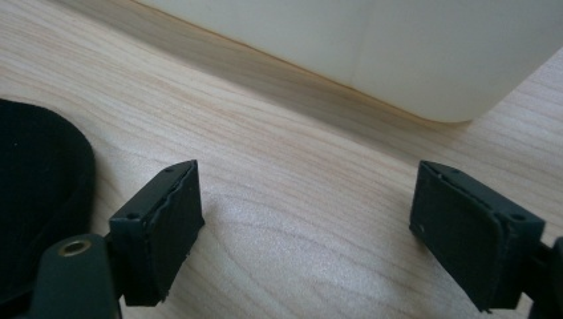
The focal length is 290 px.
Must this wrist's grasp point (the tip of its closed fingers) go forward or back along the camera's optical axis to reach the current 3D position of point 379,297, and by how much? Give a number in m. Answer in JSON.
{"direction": "back", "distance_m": 0.022}

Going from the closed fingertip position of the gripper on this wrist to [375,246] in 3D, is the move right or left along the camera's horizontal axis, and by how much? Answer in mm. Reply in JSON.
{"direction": "right", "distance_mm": 23}

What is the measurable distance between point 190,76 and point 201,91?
0.011m

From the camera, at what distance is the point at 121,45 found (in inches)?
5.85

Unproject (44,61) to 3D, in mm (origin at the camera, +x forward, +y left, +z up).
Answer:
(144, 119, 49)

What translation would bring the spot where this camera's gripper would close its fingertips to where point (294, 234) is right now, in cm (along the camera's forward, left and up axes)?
(-1.2, 0.4, -2.0)

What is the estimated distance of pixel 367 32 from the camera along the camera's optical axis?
0.095m

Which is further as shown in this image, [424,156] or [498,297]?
[424,156]

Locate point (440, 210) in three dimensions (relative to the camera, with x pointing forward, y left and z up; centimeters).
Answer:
(7.6, -4.2, -1.4)

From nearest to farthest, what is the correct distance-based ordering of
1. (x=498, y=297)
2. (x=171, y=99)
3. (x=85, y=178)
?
(x=498, y=297)
(x=85, y=178)
(x=171, y=99)

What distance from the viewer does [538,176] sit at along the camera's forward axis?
0.361 ft

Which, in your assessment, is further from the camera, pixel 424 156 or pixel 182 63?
pixel 182 63

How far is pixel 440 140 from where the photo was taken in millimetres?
118

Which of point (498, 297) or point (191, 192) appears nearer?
point (498, 297)

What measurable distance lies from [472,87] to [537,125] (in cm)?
5.4

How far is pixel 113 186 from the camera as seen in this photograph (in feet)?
0.359

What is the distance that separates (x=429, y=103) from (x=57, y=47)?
181 mm

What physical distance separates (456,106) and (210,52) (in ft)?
0.371

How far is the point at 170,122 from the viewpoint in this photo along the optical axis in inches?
4.88

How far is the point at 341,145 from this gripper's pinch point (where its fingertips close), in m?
0.021

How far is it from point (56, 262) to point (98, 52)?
12.8 centimetres

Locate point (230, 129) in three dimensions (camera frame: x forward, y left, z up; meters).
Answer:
(0.122, 0.021, 0.012)

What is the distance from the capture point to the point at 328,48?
110mm

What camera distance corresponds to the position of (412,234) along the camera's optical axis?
0.100 m

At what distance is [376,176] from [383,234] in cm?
2.3

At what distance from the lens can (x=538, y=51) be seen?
0.078 metres

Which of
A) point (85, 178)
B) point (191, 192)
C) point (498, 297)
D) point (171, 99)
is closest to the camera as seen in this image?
point (498, 297)
